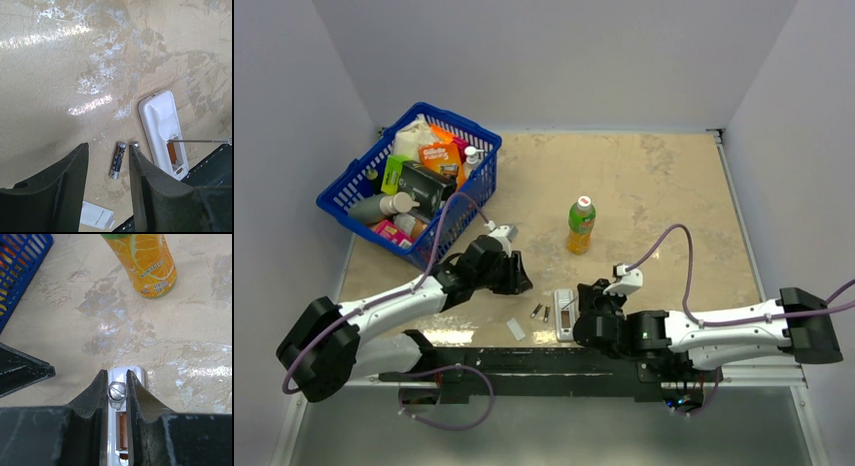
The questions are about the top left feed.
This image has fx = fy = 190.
### Does the remote control at [164, 133] lie closer than 40 mm to the tips of the claw? (yes/no)
no

